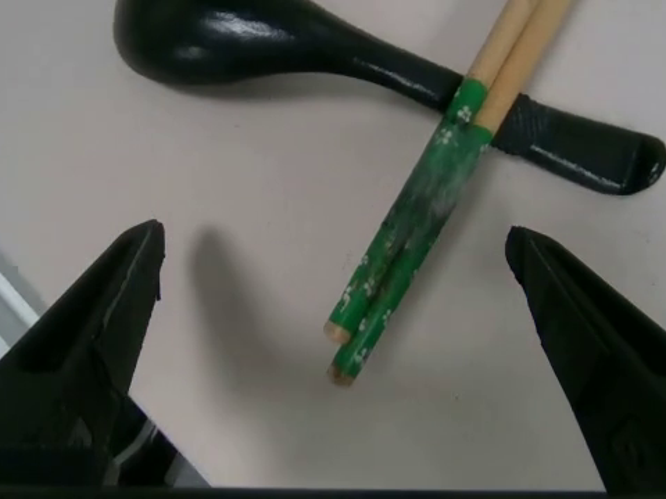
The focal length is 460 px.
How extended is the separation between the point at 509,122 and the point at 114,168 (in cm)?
14.1

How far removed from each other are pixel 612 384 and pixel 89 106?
0.186 metres

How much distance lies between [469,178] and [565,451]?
0.312 ft

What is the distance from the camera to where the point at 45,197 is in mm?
167

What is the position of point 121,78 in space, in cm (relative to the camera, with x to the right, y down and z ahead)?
(-8.2, -6.7, 17.2)

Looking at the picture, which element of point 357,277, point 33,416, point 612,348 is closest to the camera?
point 33,416

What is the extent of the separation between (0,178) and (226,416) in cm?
12.4

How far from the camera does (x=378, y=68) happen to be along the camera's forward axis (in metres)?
0.146

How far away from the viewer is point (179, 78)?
0.150 metres

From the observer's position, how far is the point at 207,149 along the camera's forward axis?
0.168 metres

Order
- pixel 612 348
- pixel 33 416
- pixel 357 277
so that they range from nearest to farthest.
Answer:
pixel 33 416
pixel 612 348
pixel 357 277

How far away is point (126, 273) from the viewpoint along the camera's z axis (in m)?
0.098

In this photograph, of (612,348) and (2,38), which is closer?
(612,348)

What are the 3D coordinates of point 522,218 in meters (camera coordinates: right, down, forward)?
(0.063, -0.011, 0.157)

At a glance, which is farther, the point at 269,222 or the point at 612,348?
the point at 269,222

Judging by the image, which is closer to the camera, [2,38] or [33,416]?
[33,416]

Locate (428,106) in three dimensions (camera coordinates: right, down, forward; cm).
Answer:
(3.1, -4.7, 15.1)

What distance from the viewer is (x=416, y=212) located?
145 millimetres

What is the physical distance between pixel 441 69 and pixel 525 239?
2.51 inches

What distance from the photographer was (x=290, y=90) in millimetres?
166

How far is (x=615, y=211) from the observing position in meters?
0.154

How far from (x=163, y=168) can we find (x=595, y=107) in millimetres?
153

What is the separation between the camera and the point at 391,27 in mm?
163
